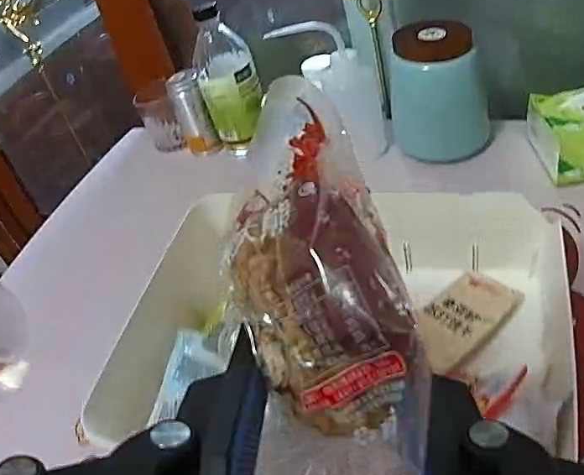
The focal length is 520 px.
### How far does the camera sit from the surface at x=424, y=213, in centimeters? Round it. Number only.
40

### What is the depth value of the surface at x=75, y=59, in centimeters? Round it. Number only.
84

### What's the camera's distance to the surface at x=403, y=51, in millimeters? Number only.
495

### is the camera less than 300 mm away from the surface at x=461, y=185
no

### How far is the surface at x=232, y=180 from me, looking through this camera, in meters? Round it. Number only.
0.63

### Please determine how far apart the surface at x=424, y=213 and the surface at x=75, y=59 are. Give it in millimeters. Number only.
730

